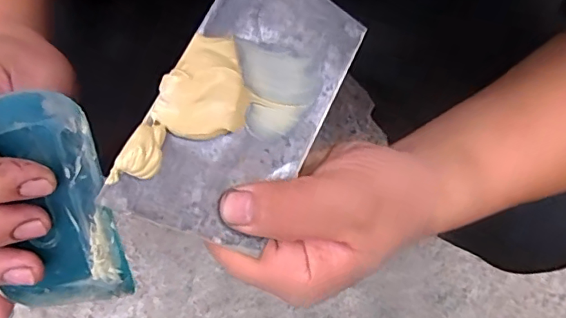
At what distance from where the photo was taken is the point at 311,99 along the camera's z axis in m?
0.244

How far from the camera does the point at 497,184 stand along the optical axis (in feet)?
0.933

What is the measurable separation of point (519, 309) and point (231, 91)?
75.1cm

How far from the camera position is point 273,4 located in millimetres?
236

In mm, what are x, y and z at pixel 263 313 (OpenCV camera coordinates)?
(-35, 236, 790)

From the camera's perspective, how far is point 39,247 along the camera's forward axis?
0.214 m

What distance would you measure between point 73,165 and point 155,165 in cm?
3.5

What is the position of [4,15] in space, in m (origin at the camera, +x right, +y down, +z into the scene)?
(-0.167, -0.086, 0.276)

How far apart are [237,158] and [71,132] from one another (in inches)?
2.85

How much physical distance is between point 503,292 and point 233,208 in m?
0.721

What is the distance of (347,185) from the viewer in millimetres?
218

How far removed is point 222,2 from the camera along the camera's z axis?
225 millimetres

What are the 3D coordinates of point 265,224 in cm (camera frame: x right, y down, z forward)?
(-0.8, 2.7, 21.0)

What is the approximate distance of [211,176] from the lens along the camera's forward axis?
22.0 cm

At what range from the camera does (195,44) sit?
0.216m

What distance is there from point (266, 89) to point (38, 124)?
0.336ft

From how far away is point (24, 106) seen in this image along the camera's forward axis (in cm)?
19.3

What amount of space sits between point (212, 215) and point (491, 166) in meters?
0.156
